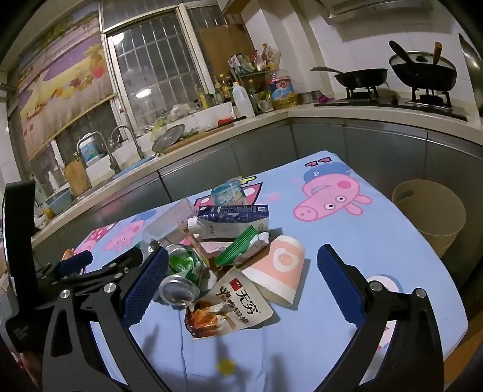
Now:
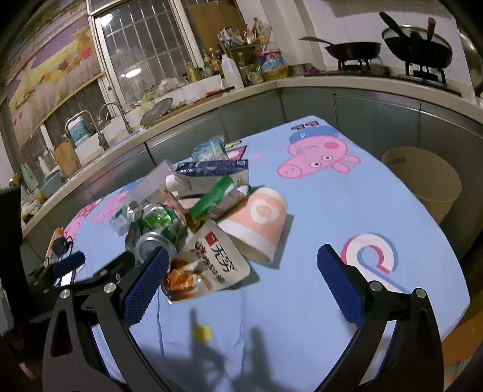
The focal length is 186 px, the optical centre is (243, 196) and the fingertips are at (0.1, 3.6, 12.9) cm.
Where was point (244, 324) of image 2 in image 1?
[266, 356]
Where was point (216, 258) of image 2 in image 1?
[241, 302]
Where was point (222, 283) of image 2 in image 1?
[246, 323]
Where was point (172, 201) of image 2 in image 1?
[192, 240]
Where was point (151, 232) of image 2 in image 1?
[174, 275]
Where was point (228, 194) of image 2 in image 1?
[252, 245]
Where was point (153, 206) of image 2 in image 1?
[175, 246]
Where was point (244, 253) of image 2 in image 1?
[266, 297]
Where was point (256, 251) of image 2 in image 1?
[278, 296]
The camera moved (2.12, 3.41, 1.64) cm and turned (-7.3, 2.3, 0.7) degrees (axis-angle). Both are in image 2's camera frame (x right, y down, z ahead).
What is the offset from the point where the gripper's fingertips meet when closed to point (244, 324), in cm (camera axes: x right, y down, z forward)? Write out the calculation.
Match in image 1: (266, 356)
Lens distortion: too large to triangulate
Depth by eye ~ 16.4 cm
Right of the camera ~ 0.1 cm
Down from the camera ~ 13.7 cm
From the fingertips = (right, down, depth) - fingertips = (0.1, 13.7, 16.4) - (0.1, 3.6, 12.9) = (0.0, 10.1, 3.5) cm
Between the fingers? no
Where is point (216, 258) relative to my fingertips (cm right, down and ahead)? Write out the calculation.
Match in image 1: (241, 302)
Lens distortion: significant, but it mostly cancels in the depth
With the camera's turn undone = (241, 302) rotated by (7.3, -2.3, -0.7) degrees = (235, 273)
Parallax in x = 235 - 216 = 19 px
Pixels from centre = 235 - 243 = -8 px
Depth = (focal length * move right - pixels from centre * move ahead) / parallax = (186 * 2.12 - (-8) * 1.64) / 19 = (394.32 - (-13.12)) / 19 = 407.44 / 19 = 21.4 cm
Right of the camera ~ -3.2 cm
Down from the camera ~ 7.5 cm
From the fingertips = (right, down, depth) - fingertips = (-3.2, 7.5, 21.4) - (0.1, 3.6, 12.9) = (-3.3, 3.9, 8.5) cm
Between the fingers? no
